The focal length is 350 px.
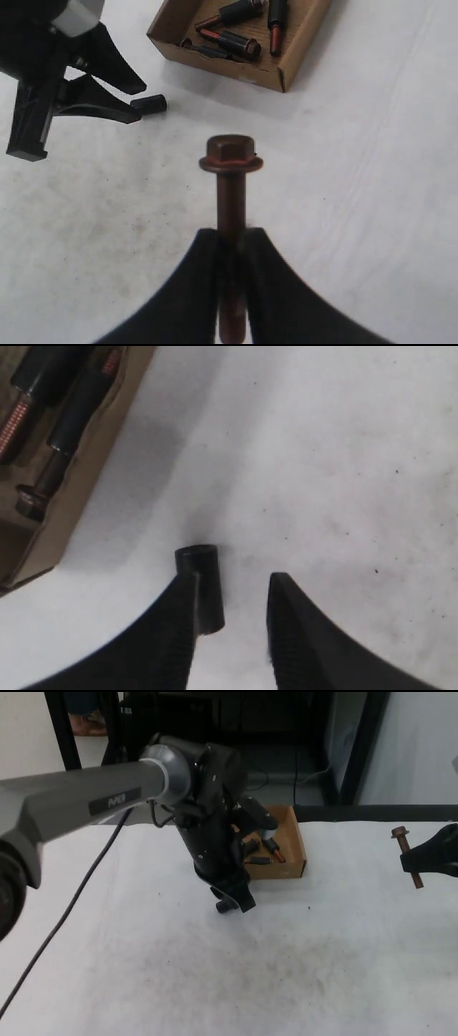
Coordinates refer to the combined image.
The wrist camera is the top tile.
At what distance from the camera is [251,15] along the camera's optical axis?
36.7 cm

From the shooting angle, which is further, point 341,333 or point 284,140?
point 284,140

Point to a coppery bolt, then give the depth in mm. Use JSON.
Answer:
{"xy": [231, 179], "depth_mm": 106}

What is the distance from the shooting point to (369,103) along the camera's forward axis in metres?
0.304

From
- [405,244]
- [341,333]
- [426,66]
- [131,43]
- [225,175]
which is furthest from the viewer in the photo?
[131,43]

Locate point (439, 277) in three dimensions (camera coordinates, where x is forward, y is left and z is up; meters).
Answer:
(0.244, -0.145, -0.084)

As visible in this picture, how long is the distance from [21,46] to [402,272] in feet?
1.000

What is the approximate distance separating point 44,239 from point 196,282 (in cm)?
33.0

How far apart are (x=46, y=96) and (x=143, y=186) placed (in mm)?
127

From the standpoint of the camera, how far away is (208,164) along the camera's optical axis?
10.7 cm

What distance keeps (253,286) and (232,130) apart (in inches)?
9.90

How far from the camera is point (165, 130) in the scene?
35.9 centimetres

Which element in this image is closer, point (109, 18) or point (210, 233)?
point (210, 233)

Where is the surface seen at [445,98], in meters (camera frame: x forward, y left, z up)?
(0.286, -0.175, 0.046)

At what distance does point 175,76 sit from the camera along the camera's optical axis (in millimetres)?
381

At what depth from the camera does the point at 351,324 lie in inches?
2.57

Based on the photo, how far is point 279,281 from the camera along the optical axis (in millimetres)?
83

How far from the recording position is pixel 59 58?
25.5 cm
